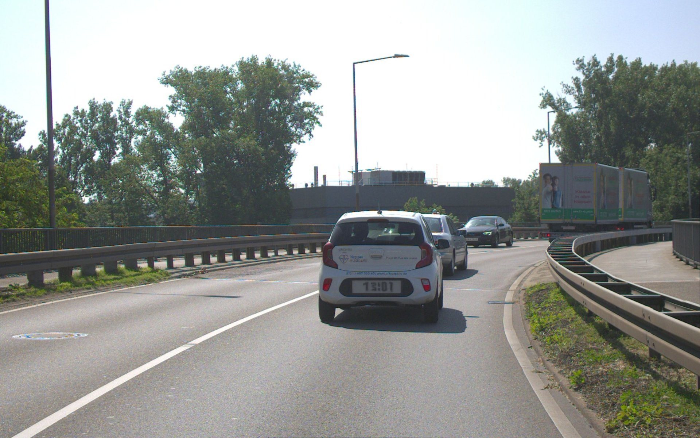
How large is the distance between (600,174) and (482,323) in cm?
3856

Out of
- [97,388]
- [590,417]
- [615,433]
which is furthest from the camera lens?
[97,388]

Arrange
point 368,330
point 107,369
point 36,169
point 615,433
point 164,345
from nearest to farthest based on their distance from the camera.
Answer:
point 615,433
point 107,369
point 164,345
point 368,330
point 36,169

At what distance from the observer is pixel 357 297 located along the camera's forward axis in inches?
625

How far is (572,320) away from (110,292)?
9280 mm

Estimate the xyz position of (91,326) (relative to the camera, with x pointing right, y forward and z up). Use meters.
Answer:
(-3.12, 15.19, -1.35)

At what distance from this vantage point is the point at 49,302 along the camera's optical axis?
18879mm

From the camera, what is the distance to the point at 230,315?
16.9 meters

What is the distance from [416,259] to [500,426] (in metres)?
7.38

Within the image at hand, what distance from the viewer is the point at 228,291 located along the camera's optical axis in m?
21.8

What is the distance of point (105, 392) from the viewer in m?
9.90

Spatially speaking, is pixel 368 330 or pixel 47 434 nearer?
pixel 47 434

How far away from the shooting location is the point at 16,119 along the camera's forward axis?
96.2 feet

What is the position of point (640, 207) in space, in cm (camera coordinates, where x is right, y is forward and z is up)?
(1464, 6248, 35)

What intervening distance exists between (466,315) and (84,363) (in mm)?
7264

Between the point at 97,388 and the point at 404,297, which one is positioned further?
the point at 404,297

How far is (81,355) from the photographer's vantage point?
12.4m

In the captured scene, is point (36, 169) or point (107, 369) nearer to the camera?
point (107, 369)

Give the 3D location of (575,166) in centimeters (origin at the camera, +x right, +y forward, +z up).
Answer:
(984, 5401, 206)

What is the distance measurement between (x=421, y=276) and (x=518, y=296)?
594 cm

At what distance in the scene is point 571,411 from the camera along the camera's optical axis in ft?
30.1

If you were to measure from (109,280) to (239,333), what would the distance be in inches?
352

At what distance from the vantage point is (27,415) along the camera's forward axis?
8.78m
